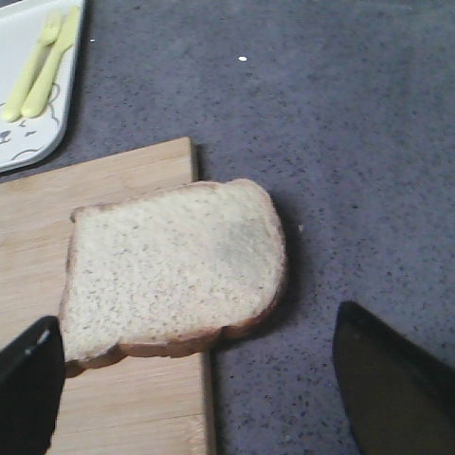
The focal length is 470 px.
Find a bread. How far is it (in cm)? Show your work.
Pixel: (175, 269)
Opposite edges: (65, 290), (284, 252)
Size in the image = √((284 − 65)² + (290 − 252)²) = 222 px
Actual size ≈ 13.5 cm
Distance = focal length × actual size / size in the image = 470 × 13.5 / 222 = 28.6 cm
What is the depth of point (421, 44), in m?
0.355
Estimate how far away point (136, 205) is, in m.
0.308
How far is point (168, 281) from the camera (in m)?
0.270
